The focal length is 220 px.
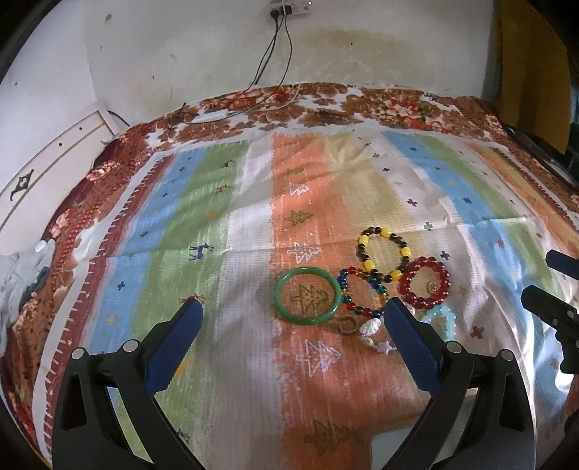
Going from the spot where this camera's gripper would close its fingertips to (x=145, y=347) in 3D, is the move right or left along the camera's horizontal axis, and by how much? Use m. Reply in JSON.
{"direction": "left", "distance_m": 0.055}

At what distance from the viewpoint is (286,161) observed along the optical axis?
1.486 ft

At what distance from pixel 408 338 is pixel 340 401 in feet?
0.425

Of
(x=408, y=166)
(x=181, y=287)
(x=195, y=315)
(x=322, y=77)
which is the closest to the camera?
(x=195, y=315)

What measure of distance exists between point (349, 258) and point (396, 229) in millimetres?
91

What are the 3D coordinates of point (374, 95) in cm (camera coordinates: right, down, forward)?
(32.9, -58.2, 72.7)

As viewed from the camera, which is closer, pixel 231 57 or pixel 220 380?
pixel 220 380

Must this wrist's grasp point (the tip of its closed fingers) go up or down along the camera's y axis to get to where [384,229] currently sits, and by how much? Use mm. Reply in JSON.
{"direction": "up", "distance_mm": 48}

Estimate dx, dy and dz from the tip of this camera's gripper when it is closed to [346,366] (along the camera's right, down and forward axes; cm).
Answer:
(5.1, 8.6, 5.1)

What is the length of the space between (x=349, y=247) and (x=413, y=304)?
0.112m

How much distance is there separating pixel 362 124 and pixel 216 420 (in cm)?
75.3

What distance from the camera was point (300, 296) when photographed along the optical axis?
0.796 ft

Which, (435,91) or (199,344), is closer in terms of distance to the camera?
(199,344)

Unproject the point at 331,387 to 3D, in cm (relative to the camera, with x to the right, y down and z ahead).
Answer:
(3.5, 13.5, 16.8)

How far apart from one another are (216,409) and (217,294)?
5.23 inches

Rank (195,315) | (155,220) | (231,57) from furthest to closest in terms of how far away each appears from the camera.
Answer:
1. (231,57)
2. (155,220)
3. (195,315)

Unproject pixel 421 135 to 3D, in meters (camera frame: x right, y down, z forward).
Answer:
(0.410, -0.332, 0.570)

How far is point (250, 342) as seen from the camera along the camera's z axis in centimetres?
20.4

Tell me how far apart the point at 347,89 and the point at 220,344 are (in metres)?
0.946

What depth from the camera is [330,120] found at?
627 millimetres

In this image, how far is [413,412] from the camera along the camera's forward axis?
137mm

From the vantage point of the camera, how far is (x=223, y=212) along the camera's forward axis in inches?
13.89

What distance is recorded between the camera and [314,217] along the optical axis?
33.0 cm

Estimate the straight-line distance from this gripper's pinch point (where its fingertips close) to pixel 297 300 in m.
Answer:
0.113

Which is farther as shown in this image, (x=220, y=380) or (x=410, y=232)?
(x=410, y=232)

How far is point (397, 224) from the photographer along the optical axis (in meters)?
0.303

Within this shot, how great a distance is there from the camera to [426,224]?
29.8 cm
